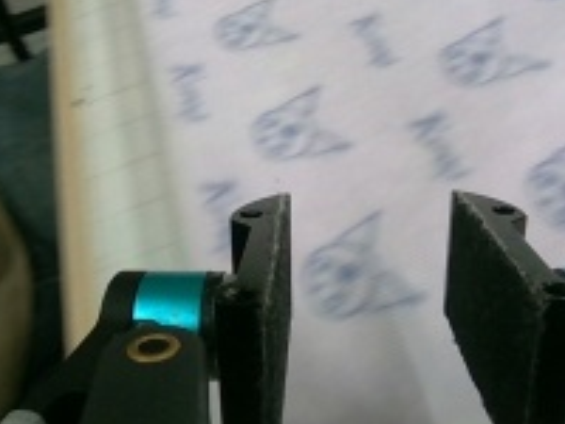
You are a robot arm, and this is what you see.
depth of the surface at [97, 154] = 213 mm
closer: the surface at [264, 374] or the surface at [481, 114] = the surface at [264, 374]
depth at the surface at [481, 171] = 172 mm
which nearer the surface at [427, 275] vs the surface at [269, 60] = the surface at [427, 275]
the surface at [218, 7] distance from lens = 249 mm
